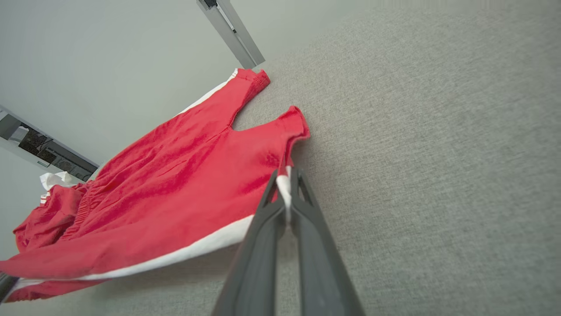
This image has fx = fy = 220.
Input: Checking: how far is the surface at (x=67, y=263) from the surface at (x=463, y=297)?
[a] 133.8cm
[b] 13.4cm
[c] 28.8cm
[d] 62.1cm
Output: [c] 28.8cm
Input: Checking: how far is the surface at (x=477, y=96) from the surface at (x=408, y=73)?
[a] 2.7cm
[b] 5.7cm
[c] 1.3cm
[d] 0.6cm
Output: [b] 5.7cm
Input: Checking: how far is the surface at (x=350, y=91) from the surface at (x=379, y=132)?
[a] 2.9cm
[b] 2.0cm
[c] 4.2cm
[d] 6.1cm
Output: [d] 6.1cm
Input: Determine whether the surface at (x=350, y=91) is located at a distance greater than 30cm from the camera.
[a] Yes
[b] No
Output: [b] No
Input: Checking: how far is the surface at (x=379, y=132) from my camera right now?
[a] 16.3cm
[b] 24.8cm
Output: [a] 16.3cm
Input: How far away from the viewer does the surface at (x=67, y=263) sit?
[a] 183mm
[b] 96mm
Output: [a] 183mm
